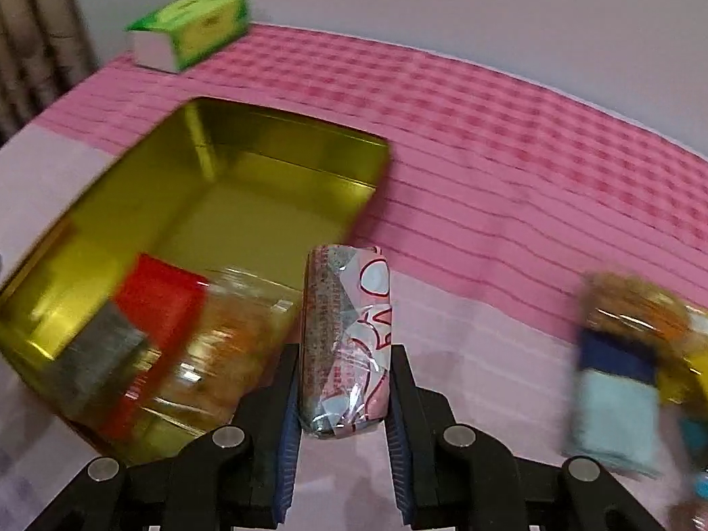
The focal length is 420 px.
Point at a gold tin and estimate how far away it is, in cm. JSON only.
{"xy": [236, 170], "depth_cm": 30.8}
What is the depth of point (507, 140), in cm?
33.0
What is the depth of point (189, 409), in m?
0.18
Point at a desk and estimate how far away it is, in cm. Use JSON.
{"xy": [548, 210], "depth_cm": 27.8}
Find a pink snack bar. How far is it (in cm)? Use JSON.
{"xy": [345, 339], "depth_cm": 9.8}
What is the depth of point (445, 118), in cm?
34.8
